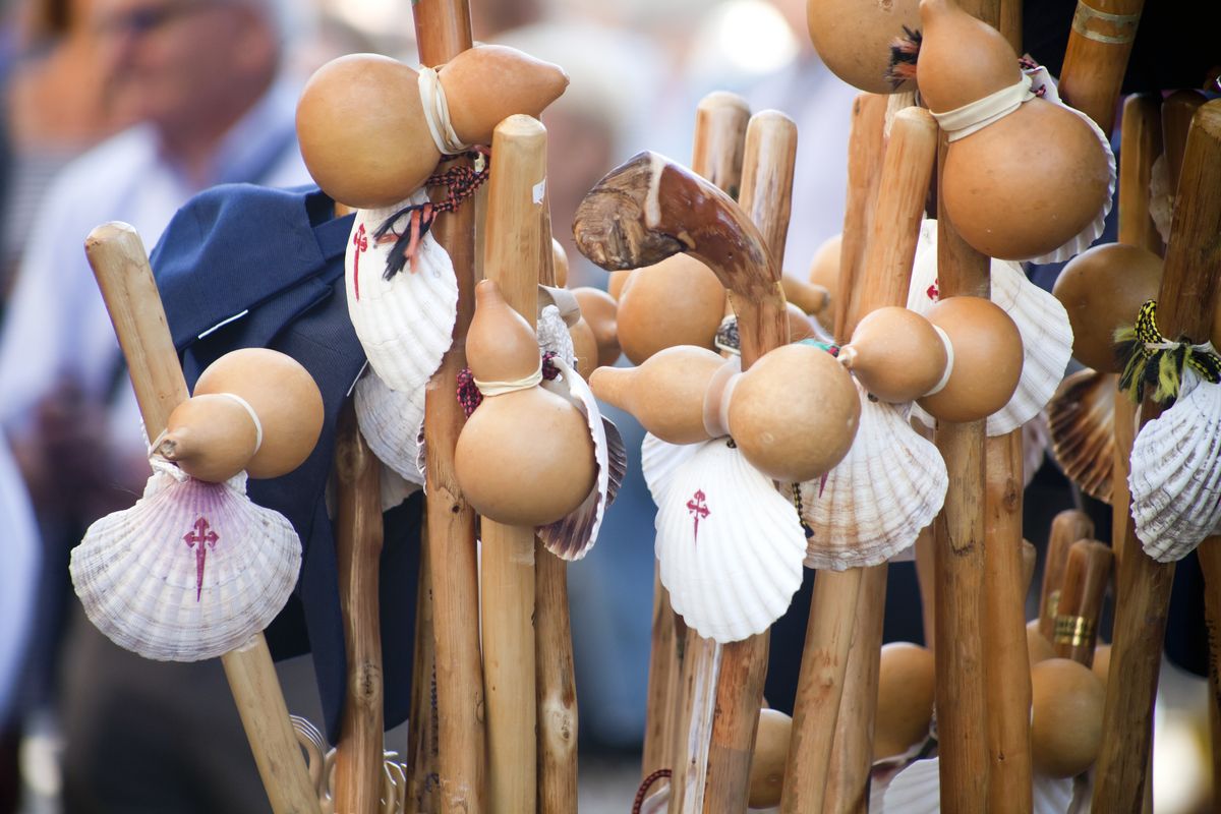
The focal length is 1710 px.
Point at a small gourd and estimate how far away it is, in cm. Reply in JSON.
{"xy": [395, 121], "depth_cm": 79.4}
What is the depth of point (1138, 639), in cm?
94.4
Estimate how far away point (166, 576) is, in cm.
81.1
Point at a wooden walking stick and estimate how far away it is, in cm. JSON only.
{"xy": [665, 624], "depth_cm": 102.7}
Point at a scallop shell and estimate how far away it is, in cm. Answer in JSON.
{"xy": [185, 569], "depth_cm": 81.5}
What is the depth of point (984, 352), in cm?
79.5
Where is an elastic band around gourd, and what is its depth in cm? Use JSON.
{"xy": [984, 110], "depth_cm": 78.6}
